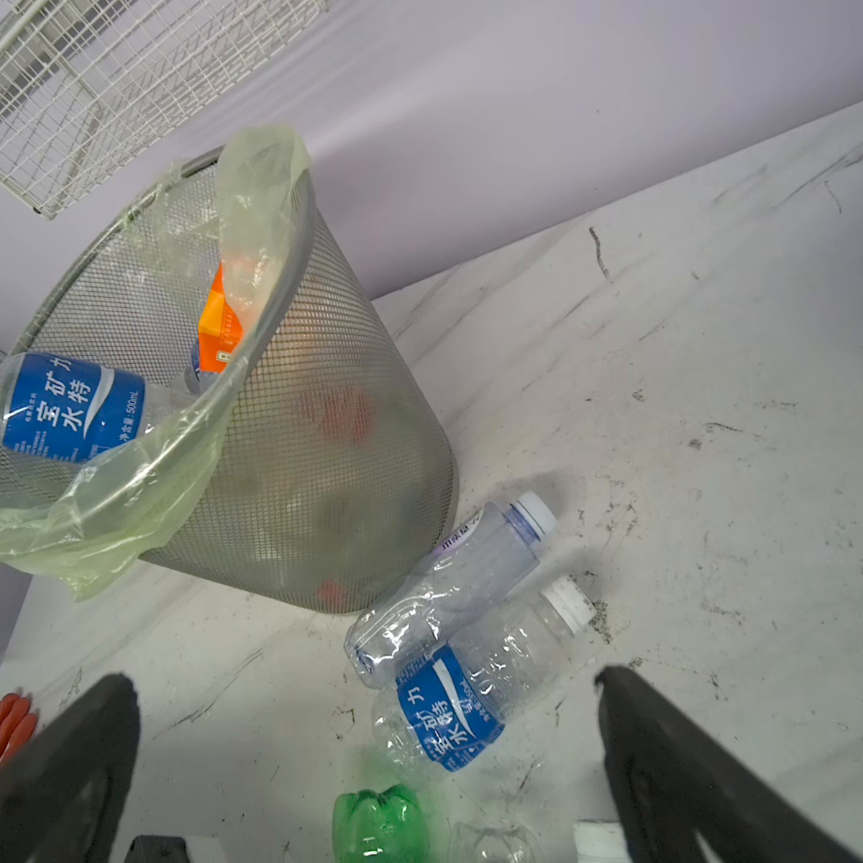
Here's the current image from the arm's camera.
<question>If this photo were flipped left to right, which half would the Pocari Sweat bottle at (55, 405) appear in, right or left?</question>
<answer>right</answer>
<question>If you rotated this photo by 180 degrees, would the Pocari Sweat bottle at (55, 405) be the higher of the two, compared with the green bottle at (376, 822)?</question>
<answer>no</answer>
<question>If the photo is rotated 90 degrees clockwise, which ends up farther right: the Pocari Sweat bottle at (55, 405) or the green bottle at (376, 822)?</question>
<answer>the Pocari Sweat bottle</answer>
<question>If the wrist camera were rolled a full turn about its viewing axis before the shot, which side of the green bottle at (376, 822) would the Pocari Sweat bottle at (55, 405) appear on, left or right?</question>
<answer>left</answer>
